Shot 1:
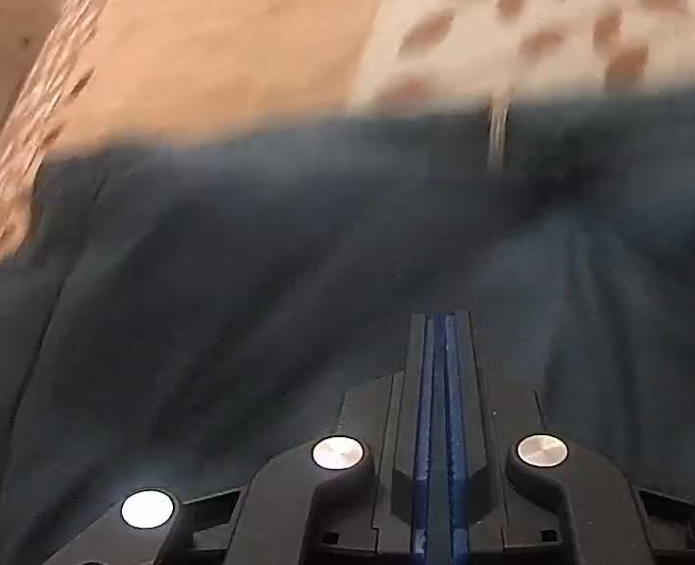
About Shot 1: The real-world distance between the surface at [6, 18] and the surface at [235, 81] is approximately 136 centimetres.
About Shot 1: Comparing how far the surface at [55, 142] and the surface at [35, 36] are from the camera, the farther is the surface at [35, 36].
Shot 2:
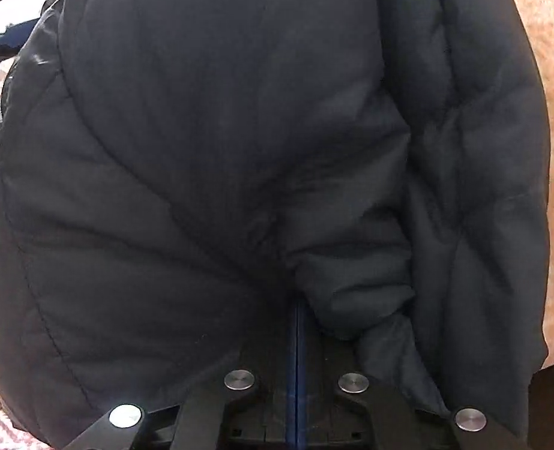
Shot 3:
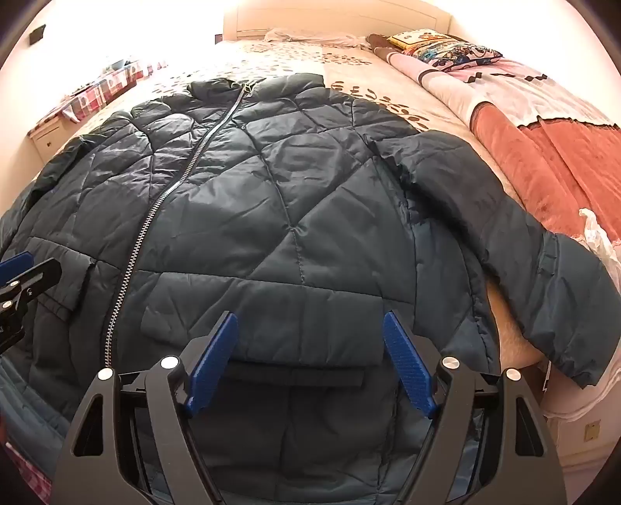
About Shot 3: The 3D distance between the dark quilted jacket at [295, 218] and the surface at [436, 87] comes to 68 centimetres.
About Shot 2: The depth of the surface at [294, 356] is 9 centimetres.
